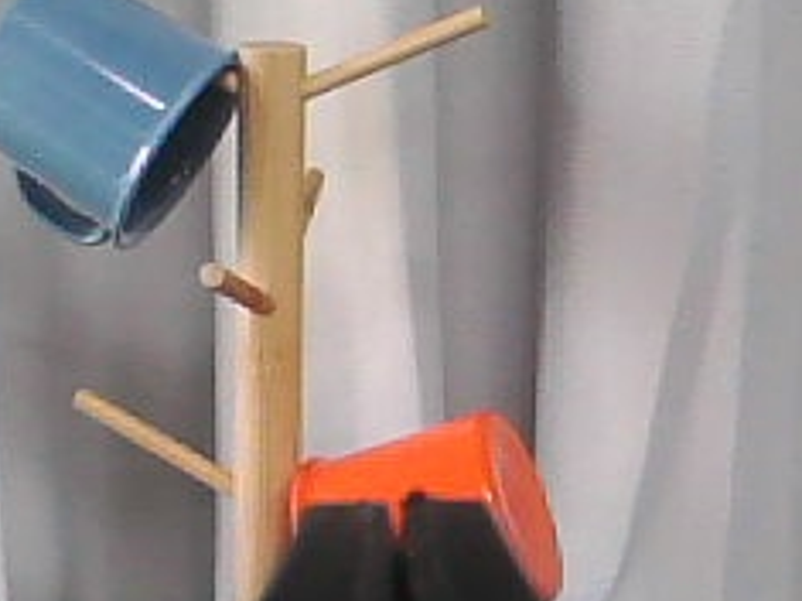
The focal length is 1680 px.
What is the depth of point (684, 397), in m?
0.66
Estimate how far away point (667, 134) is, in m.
0.63
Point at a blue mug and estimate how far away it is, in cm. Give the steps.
Position in the image: (107, 100)
Endpoints: (28, 201), (155, 11)
Size in the image = √((155 - 28)² + (201 - 11)²) = 229 px
Actual size ≈ 7.9 cm
Distance = focal length · actual size / size in the image = 1680 · 7.9 / 229 = 58.0 cm
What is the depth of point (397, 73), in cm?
63.3
